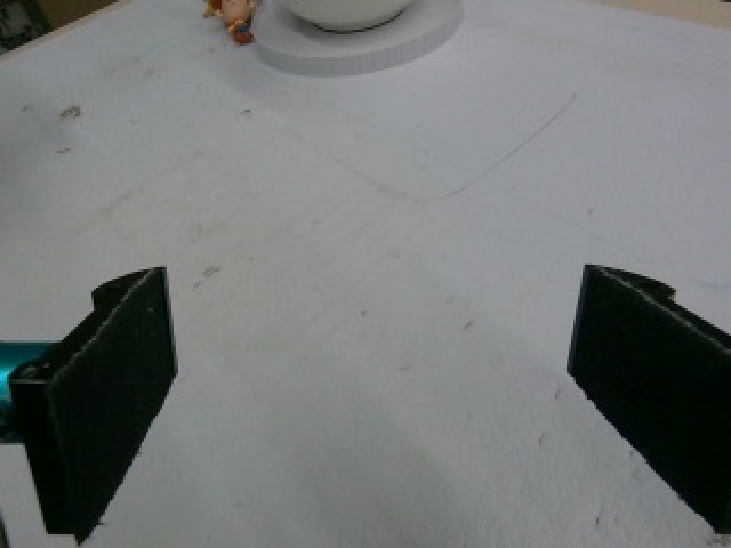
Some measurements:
### Estimate the camera's range to point x=416, y=167. Answer in centimetres. Leave out the unit.
27.8

### Estimate the camera's range to the disc at x=362, y=44. Answer in centimetres. Leave out the unit.
34.7

### Tell me the distance between the camera and point x=350, y=174. Answer in centimetres. Leave out the unit.
28.0

### Does point x=476, y=318 appear closer to the camera than point x=140, y=323 in this picture?
no

